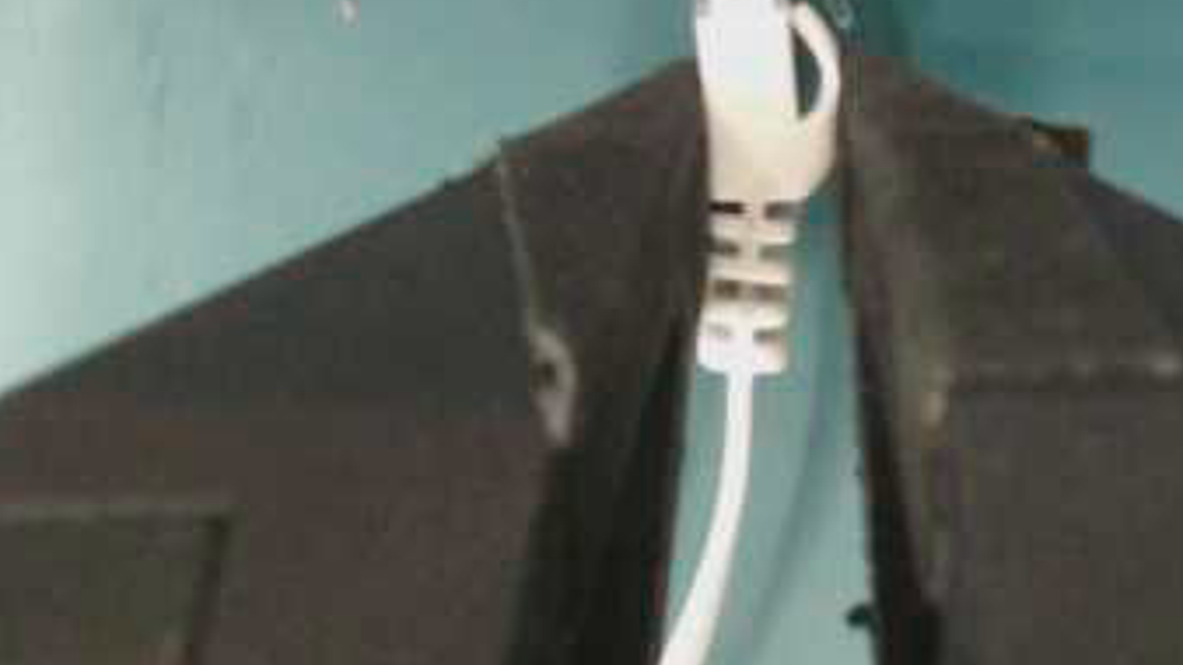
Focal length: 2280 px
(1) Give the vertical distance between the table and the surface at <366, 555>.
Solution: 0.111m.
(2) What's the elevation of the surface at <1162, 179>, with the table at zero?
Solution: 0.000m.
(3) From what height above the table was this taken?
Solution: 0.173m.
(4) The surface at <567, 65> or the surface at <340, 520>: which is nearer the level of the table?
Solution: The surface at <567, 65>.
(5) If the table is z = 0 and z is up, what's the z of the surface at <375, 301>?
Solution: 0.094m.
